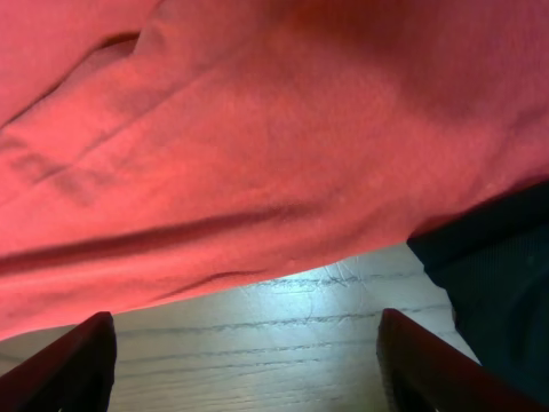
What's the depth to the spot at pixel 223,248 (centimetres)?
Roughly 19.9cm.

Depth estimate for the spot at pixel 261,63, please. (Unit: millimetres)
Roughly 164mm.

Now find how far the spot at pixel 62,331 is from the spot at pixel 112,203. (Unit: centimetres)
Roughly 11.3cm.

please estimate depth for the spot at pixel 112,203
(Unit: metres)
Roughly 0.203m.

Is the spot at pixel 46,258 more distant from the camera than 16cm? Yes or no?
Yes.

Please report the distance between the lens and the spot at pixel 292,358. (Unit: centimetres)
Roughly 21.5cm.

